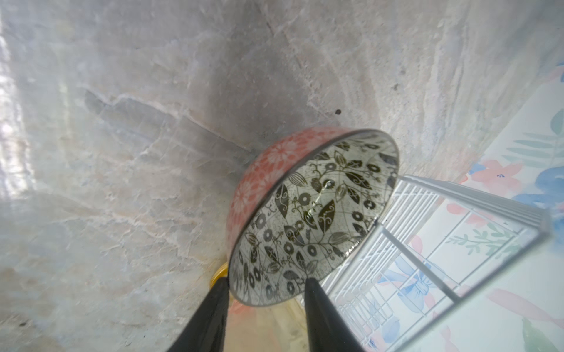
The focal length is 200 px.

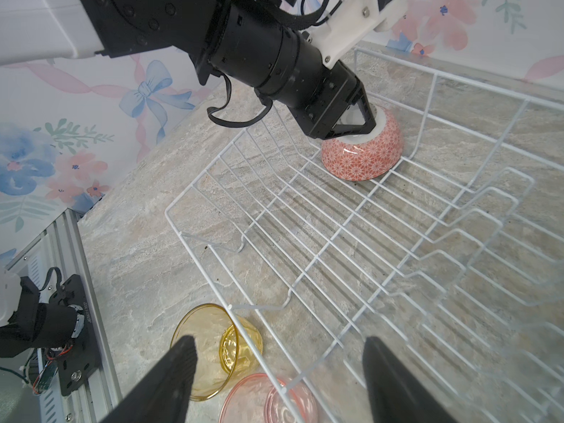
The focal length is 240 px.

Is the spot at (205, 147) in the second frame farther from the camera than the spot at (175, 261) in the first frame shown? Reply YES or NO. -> YES
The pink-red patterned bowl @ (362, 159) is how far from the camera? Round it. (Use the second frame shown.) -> approx. 0.33 meters
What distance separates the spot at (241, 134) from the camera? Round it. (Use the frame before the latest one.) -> approx. 0.12 meters
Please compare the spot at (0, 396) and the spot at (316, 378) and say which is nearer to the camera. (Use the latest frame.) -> the spot at (316, 378)
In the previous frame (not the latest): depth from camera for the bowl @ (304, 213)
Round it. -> approx. 0.17 meters
